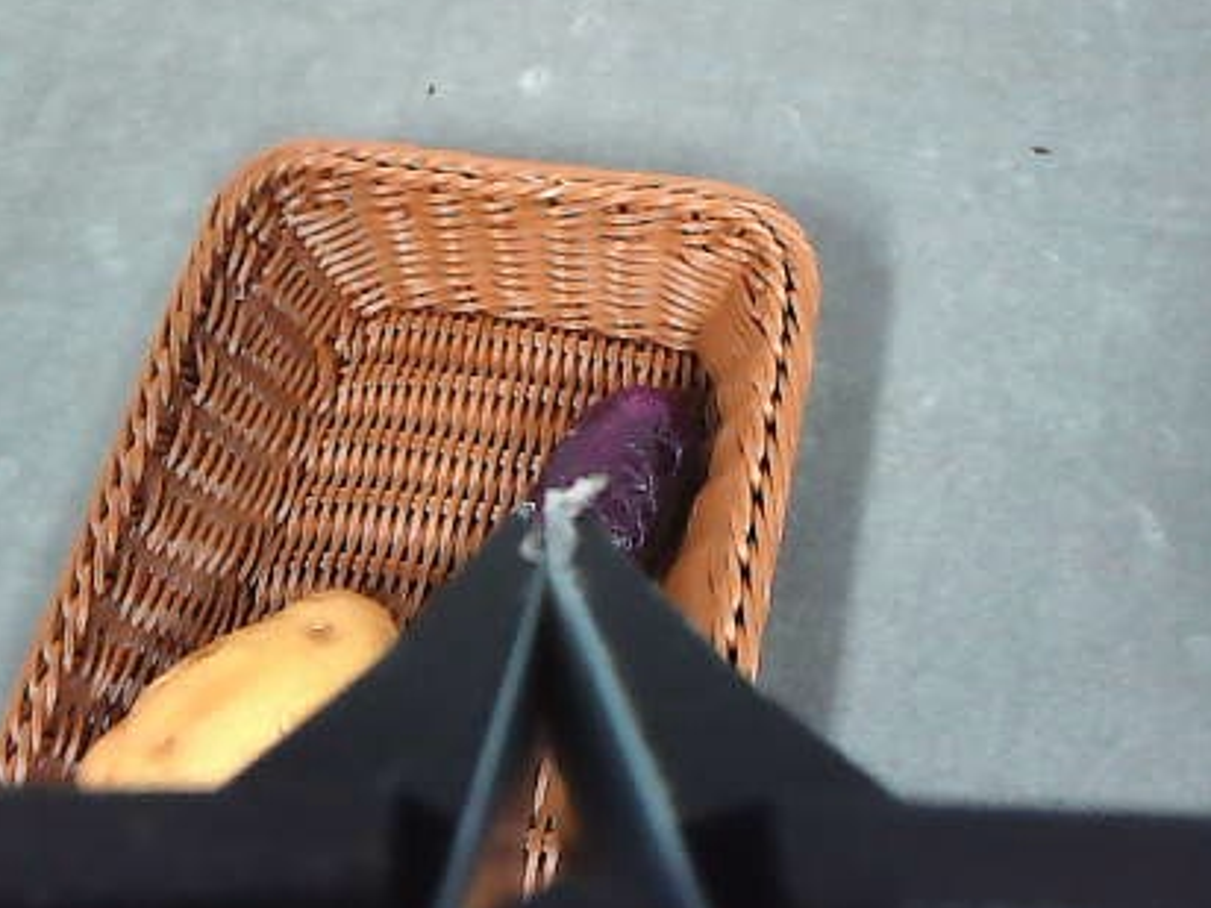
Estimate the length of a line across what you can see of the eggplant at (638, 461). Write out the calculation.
Physical span ≈ 4.0 cm
Edges: (573, 429), (694, 490)
Span in the image = √((694 - 573)² + (490 - 429)²) = 136 px
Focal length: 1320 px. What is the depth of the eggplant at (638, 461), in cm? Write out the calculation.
Distance = focal length × physical span / span in the image = 1320 × 4.0 / 136 = 38.8 cm
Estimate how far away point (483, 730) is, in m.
0.086
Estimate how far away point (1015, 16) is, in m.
0.487
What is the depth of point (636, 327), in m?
0.441
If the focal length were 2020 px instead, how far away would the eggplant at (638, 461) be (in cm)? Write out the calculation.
Distance = focal length × physical span / span in the image = 2020 × 4.0 / 136 = 59.4 cm
